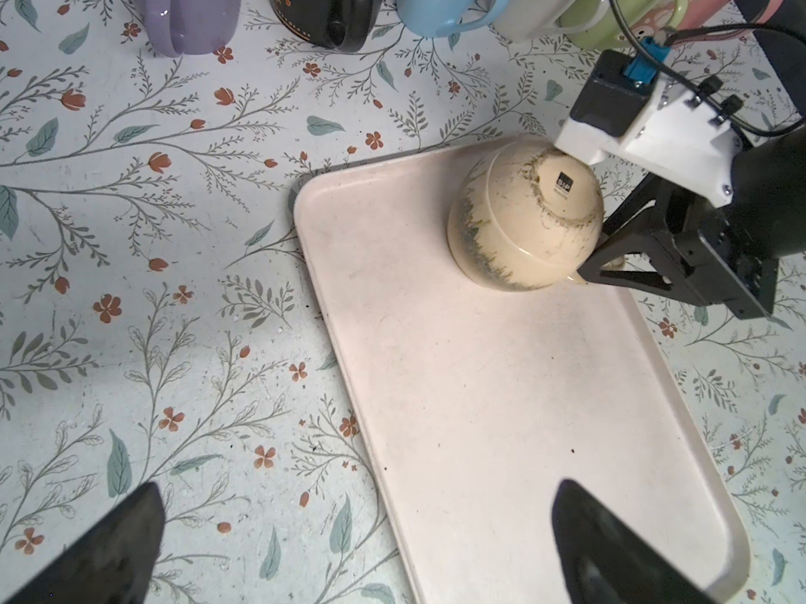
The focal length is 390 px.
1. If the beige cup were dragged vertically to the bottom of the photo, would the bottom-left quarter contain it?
No
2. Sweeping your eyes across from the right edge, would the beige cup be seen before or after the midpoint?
Before
